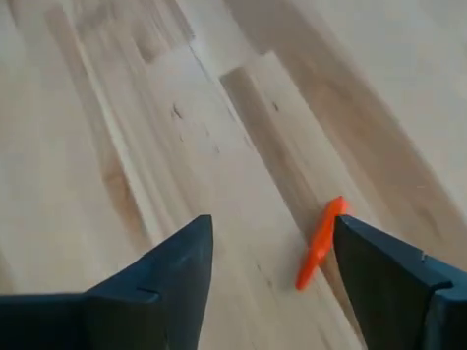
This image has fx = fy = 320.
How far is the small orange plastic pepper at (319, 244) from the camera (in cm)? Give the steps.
Actual size ≈ 6.0 cm
Endpoints: (298, 289), (342, 197)
Size in the image = √((342 - 298)² + (289 - 197)²) = 102 px
Depth = focal length · actual size / size in the image = 320 · 6.0 / 102 = 18.8 cm
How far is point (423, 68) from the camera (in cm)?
21.1
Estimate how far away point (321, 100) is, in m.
0.215
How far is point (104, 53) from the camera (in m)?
0.251
